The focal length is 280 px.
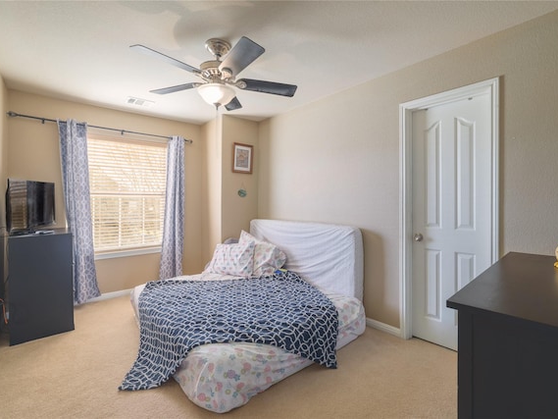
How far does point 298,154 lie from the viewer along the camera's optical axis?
357cm

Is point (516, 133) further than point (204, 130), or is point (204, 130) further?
point (204, 130)

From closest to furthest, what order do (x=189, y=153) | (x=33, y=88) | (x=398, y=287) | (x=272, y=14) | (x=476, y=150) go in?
(x=272, y=14) → (x=476, y=150) → (x=398, y=287) → (x=33, y=88) → (x=189, y=153)

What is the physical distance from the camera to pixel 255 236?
155 inches

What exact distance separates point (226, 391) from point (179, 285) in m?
1.46

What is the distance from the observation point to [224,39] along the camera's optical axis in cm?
207

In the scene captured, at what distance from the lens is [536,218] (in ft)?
5.96

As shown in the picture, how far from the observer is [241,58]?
1.76 metres

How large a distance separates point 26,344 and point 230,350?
80.9 inches

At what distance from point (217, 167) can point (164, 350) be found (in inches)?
99.2

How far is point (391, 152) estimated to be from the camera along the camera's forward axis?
2.60 meters

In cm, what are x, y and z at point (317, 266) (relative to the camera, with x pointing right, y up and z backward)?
(42, -61, -306)

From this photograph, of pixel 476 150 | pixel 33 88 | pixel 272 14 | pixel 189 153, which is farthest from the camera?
pixel 189 153

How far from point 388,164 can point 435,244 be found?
825 mm

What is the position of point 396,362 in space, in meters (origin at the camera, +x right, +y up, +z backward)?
(0.91, -1.19, -2.17)

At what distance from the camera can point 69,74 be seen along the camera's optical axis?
269cm

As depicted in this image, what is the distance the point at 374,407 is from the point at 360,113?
247 cm

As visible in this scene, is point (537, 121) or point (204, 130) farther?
point (204, 130)

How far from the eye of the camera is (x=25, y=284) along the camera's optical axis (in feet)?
8.35

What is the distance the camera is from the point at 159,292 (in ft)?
8.79

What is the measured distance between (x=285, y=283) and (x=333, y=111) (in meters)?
1.93

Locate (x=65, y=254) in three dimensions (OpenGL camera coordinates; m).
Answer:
(-2.01, -0.43, -2.74)
